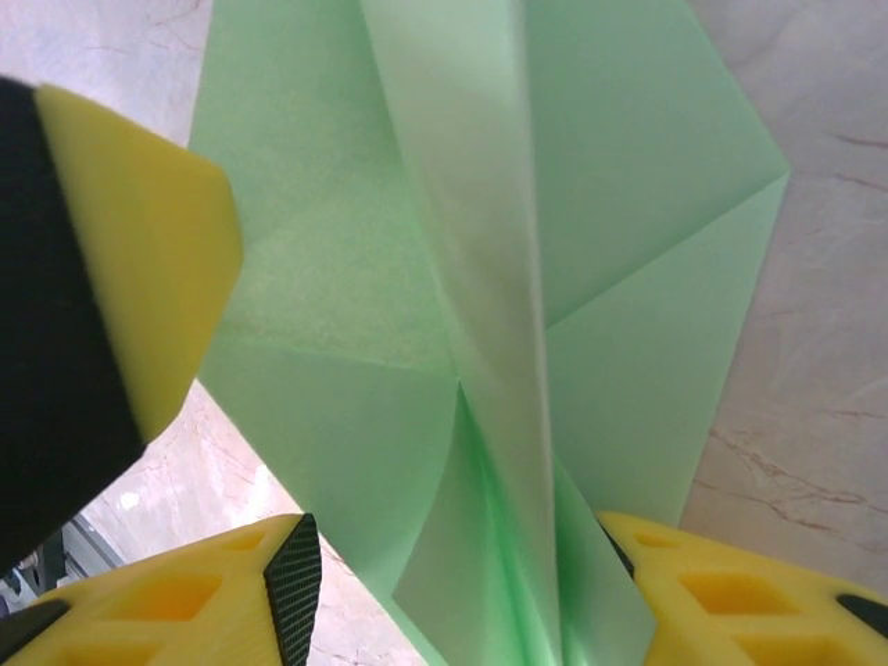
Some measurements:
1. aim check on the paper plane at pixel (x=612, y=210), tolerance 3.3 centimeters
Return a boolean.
False
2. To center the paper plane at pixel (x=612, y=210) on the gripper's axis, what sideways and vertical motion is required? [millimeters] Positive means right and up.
25, 53
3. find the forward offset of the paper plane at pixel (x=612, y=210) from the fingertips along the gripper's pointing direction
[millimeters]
14
